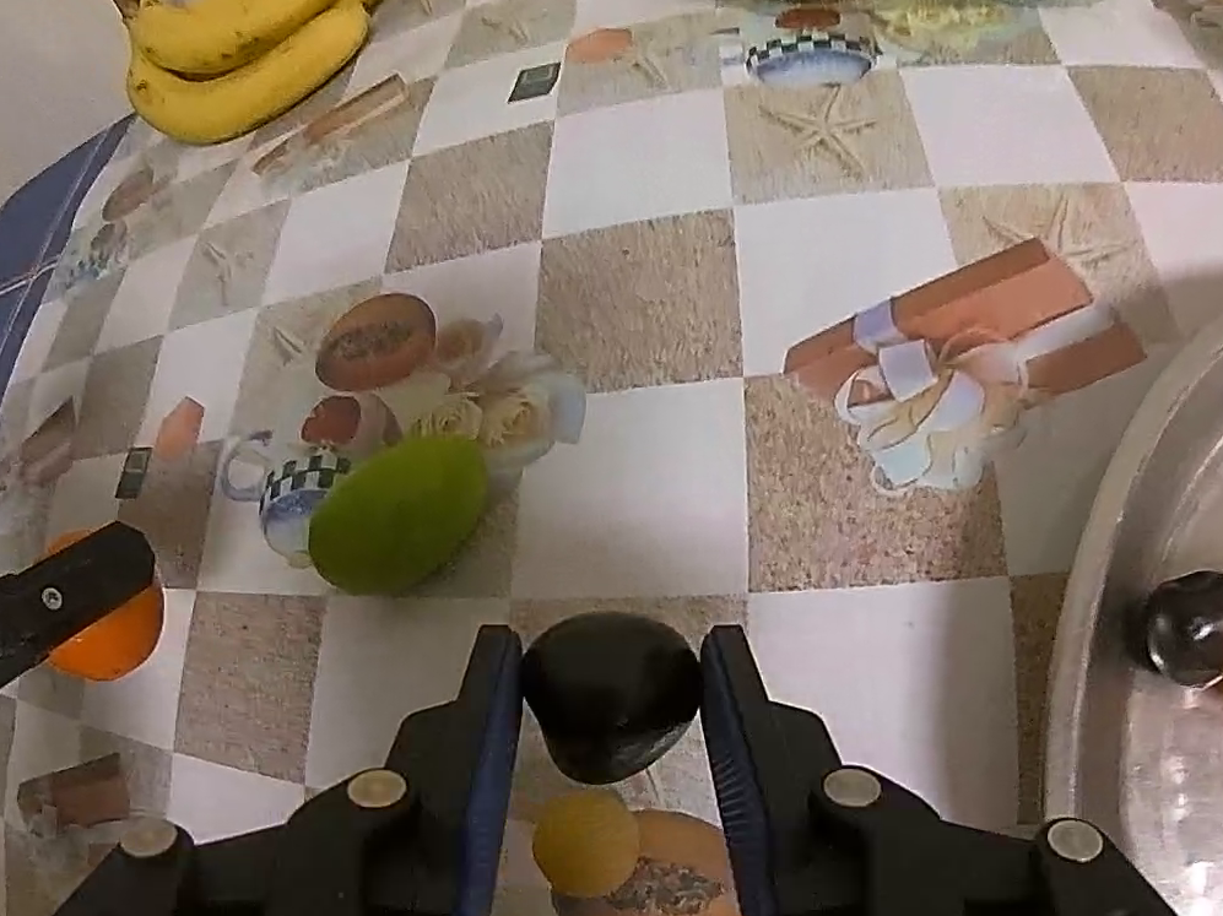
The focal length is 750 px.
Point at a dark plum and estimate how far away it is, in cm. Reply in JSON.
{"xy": [613, 695], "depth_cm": 10.7}
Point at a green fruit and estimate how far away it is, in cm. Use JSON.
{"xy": [401, 518], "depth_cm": 19.1}
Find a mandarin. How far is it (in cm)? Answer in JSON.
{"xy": [111, 638], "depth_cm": 15.2}
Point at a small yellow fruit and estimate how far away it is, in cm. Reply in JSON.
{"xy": [585, 843], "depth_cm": 15.1}
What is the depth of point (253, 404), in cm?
26.8
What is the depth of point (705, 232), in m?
0.226
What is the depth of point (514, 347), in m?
0.235
